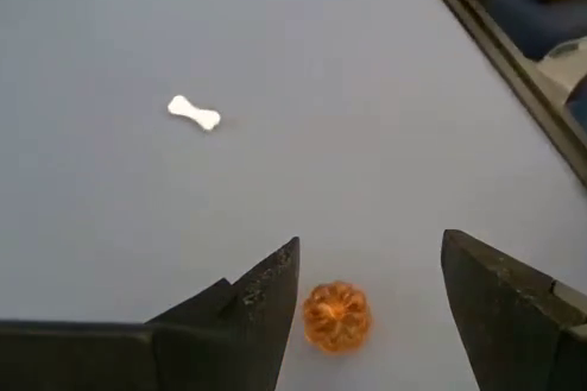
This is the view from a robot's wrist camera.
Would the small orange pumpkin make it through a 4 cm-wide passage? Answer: Yes
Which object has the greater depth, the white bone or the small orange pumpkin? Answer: white bone
